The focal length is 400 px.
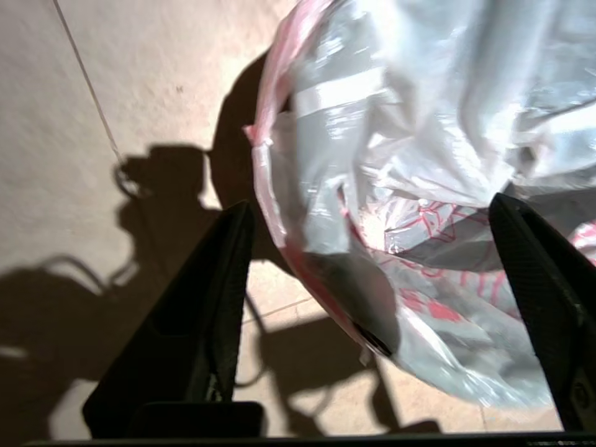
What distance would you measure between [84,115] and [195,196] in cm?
13.2

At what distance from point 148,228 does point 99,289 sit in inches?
3.16

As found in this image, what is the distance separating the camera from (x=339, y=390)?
1.558ft

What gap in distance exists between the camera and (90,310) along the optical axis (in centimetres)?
43.8

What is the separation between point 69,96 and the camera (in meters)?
0.421

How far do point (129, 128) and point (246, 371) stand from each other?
11.36 inches

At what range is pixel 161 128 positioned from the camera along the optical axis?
43.3 cm

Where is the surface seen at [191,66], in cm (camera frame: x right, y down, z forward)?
(-10.9, -16.3, 43.4)

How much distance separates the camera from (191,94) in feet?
1.430

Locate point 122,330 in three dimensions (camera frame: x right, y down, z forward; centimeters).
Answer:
(-18.2, 11.2, 44.2)

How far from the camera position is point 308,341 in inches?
18.22

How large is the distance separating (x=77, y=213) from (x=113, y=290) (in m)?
0.086

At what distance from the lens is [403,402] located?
488 millimetres

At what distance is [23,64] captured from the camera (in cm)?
41.2

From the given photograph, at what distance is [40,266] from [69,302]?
0.045m

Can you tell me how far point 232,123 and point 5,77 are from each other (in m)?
0.210

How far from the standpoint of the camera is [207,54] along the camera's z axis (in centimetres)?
43.4

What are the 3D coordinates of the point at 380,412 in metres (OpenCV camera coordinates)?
(0.102, 0.232, 0.486)
